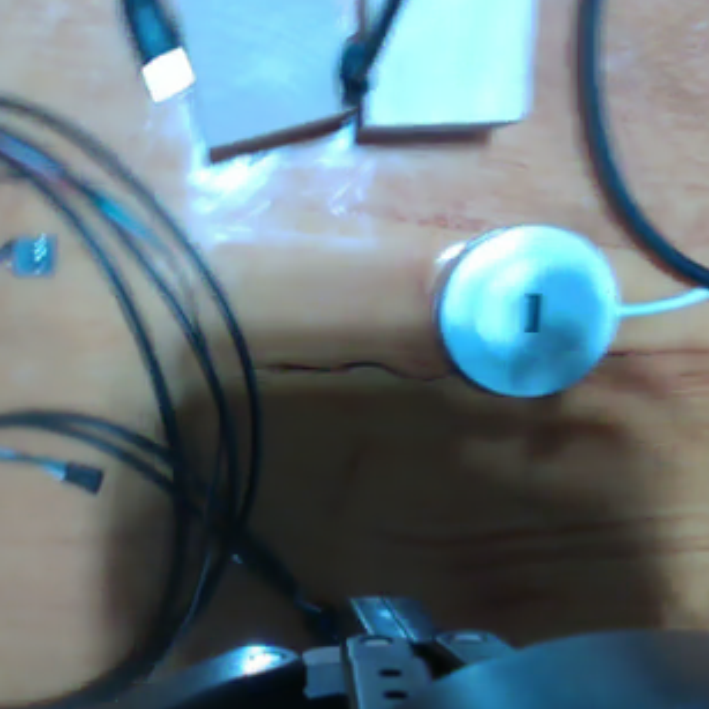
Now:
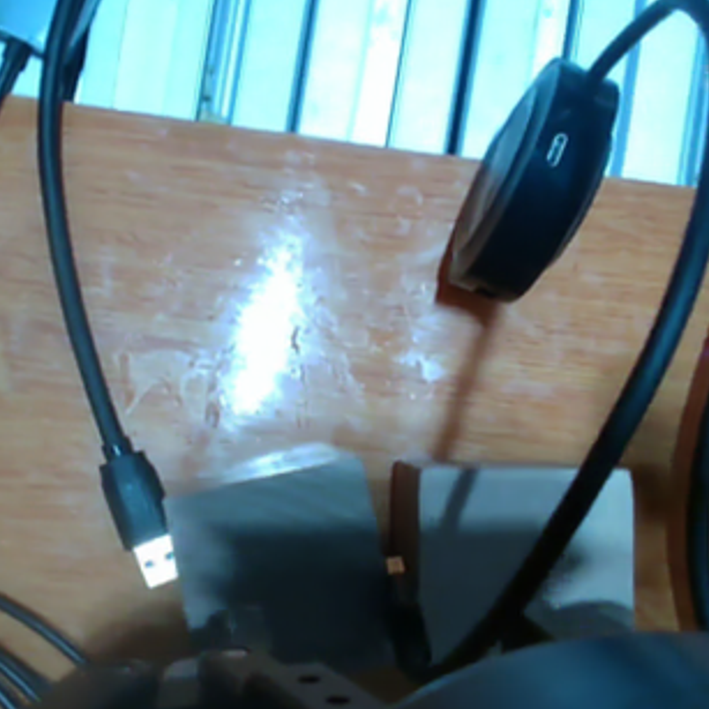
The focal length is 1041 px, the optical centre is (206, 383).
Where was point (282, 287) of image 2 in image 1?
out of view
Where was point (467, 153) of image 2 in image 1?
out of view
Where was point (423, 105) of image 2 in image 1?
out of view
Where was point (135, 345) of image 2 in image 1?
out of view
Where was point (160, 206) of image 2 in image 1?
out of view
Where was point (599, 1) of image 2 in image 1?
out of view
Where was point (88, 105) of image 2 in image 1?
out of view
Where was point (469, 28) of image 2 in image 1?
out of view
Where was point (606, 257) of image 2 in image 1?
out of view
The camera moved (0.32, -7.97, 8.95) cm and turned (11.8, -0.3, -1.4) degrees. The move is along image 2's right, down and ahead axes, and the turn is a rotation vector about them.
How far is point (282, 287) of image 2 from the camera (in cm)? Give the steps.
Same point in image 1: out of view, so can't triangulate
Estimated depth ≈ 29.6 cm
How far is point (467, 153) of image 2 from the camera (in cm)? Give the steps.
Same point in image 1: out of view, so can't triangulate
Estimated depth ≈ 30.1 cm
